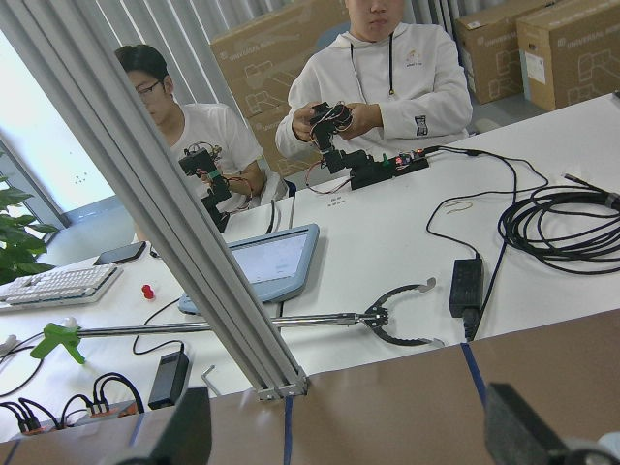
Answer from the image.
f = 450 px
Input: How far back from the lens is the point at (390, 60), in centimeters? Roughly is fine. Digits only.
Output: 135
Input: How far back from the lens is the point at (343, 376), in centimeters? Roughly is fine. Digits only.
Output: 60
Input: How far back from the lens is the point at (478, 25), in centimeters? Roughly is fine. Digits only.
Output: 268
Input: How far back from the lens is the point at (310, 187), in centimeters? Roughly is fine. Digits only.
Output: 124
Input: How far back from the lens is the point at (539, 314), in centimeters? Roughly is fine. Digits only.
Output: 66
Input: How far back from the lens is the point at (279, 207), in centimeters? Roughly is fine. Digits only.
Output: 121
